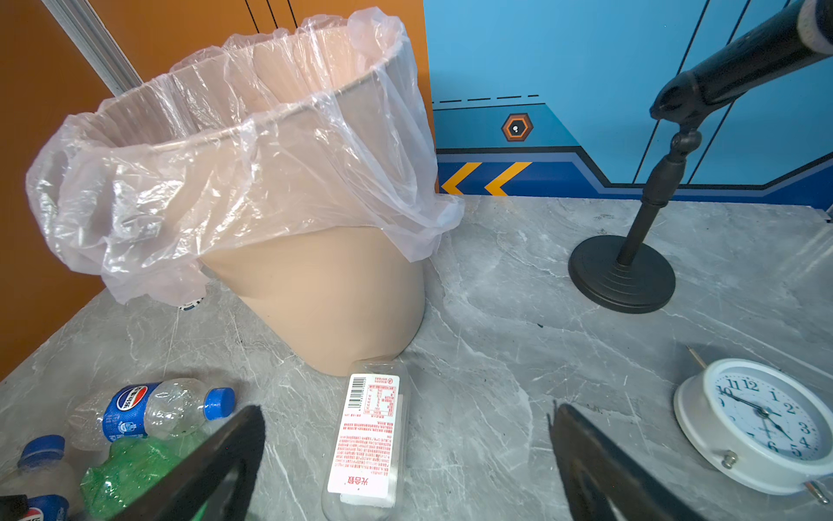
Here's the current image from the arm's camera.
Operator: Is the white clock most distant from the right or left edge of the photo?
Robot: left
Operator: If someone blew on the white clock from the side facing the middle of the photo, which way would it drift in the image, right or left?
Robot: right
